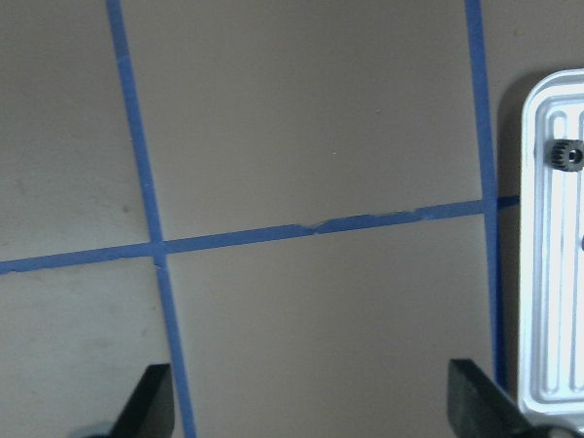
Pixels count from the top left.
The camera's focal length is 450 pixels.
What left-right and up-down translation of the end effector aligns it with the small black toothed bearing gear, leaving depth alone, in centimetres? Round it. Format: JSON Use signs: + is right and up.
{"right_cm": 19, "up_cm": 8}
How far forward, along the gripper's axis, is the small black toothed bearing gear from the tips of the jaws, in centimetres? Round it. Format: JSON
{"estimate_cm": 16}
